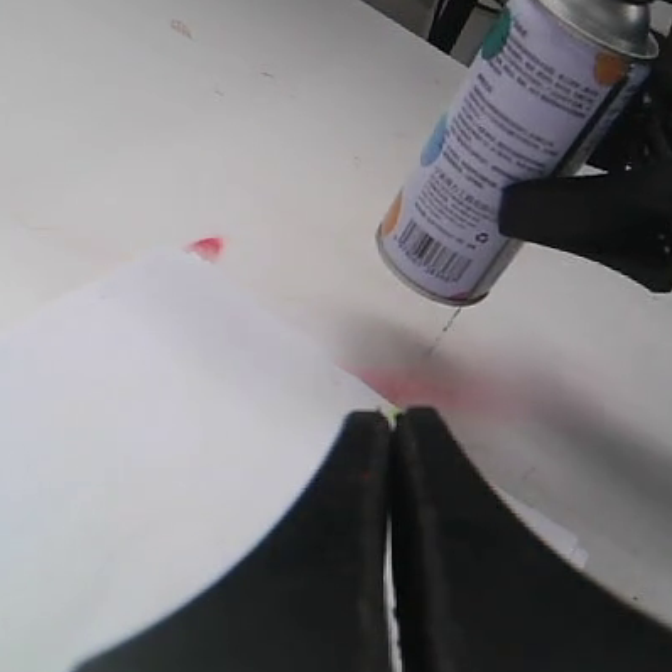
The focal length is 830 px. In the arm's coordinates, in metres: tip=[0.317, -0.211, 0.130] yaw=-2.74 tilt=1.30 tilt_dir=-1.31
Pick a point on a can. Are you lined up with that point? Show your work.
Can: pixel (498, 135)
Spot straight below the gripper: below the picture
Offset right in the picture ≈ 0.056 m
Offset up in the picture ≈ 0.193 m
Picture right, in the arm's axes = (cos(yaw), sin(yaw)) = (cos(-2.74), sin(-2.74)) = (-0.920, -0.391)
Picture up, in the arm's axes = (-sin(yaw), cos(yaw)) = (0.391, -0.920)
Move = offset right * picture right + offset up * picture up = 0.056 * (-0.920, -0.391) + 0.193 * (0.391, -0.920) = (0.024, -0.199) m
Target = tip + move = (0.317, -0.211) + (0.024, -0.199) = (0.341, -0.410) m
Distance to move = sqrt(0.024^2 + (-0.199)^2) = 0.200 m
Lined up (within 0.02 m)? 0.200 >= 0.02, so no
